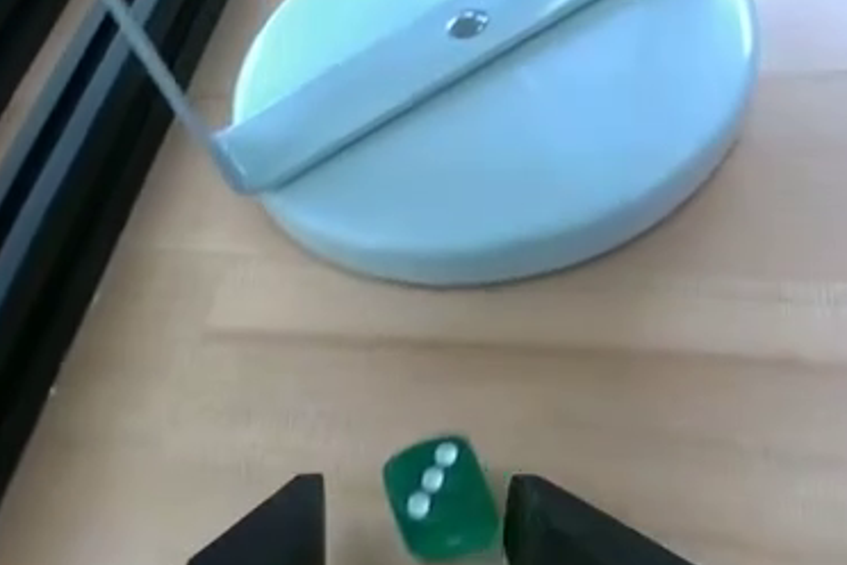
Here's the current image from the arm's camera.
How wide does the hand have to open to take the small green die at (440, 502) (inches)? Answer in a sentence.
Edge to edge, the small green die at (440, 502) spans 0.6 in.
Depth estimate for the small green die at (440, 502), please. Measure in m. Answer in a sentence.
The camera sees the small green die at (440, 502) at a depth of 0.110 m.
